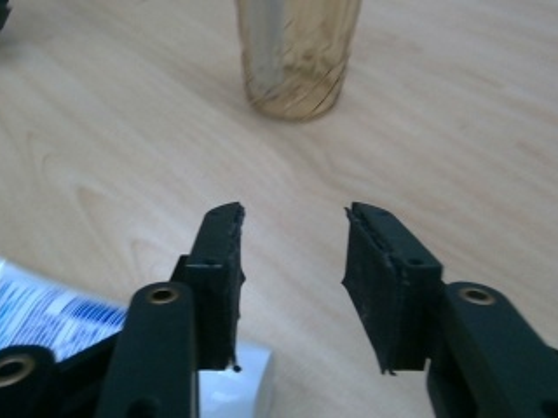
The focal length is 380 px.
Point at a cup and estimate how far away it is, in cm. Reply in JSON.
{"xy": [295, 30], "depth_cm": 21.3}
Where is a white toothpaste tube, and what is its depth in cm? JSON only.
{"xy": [14, 309], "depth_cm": 16.4}
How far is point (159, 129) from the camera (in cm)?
26.4
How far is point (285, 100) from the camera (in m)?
0.254
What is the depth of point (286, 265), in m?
0.200
